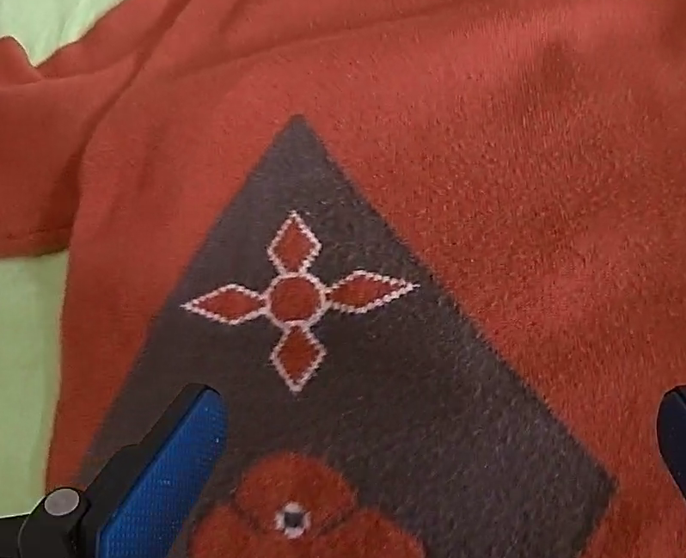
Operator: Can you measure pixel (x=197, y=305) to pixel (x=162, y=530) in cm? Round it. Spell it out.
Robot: Ten centimetres.
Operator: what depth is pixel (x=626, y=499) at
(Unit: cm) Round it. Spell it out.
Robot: Thirteen centimetres.
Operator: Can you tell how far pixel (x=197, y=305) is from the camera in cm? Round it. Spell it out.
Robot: Eighteen centimetres.
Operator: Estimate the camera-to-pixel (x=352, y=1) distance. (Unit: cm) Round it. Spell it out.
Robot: Twenty-three centimetres.
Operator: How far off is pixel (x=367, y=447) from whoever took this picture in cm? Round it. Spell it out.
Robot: Fifteen centimetres.
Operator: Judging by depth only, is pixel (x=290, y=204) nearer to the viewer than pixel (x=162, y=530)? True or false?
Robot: False.
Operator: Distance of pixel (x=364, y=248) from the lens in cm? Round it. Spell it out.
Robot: Eighteen centimetres.
